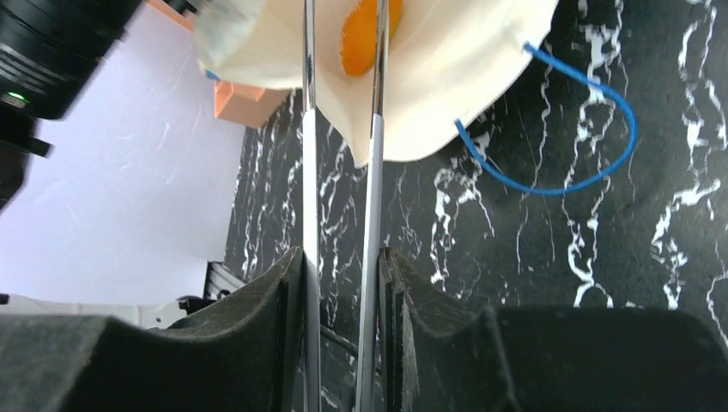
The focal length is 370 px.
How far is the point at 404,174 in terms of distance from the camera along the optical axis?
421 millimetres

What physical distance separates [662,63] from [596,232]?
121 millimetres

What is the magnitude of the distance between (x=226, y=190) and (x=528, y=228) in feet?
2.449

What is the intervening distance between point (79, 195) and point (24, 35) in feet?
2.050

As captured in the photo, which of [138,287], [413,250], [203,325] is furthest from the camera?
[138,287]

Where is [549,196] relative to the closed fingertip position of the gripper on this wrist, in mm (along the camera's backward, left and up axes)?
(-145, -155, 27)

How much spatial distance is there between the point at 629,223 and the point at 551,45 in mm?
160

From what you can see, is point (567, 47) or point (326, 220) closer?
point (567, 47)

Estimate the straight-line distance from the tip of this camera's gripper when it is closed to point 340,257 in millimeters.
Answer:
348

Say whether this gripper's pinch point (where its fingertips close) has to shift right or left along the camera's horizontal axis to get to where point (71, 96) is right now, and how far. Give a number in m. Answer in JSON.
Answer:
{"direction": "left", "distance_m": 0.176}

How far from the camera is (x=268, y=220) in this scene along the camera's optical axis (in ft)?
2.209

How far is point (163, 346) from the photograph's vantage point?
0.040 m

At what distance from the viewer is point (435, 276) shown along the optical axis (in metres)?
0.369

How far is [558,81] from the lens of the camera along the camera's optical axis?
11.83 inches

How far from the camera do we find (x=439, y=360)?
0.163 ft

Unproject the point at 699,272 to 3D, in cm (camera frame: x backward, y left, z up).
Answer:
(-22.0, -20.0, -3.7)

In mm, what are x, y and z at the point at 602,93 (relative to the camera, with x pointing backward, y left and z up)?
(-274, -177, 86)

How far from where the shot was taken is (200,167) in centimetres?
84.5

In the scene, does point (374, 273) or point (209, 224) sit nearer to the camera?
point (374, 273)

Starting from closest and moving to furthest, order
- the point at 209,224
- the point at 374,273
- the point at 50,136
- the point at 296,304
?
the point at 296,304 < the point at 374,273 < the point at 50,136 < the point at 209,224

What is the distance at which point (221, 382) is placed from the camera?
0.054 m

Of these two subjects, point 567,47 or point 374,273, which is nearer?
point 374,273

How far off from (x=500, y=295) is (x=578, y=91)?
0.572ft

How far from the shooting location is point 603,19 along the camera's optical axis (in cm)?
28.0

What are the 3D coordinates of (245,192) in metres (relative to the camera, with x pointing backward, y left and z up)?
(-0.776, 0.249, 0.036)

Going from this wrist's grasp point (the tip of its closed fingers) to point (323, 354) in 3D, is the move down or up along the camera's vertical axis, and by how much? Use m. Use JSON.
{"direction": "down", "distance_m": 0.176}

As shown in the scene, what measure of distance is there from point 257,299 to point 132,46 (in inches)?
33.97
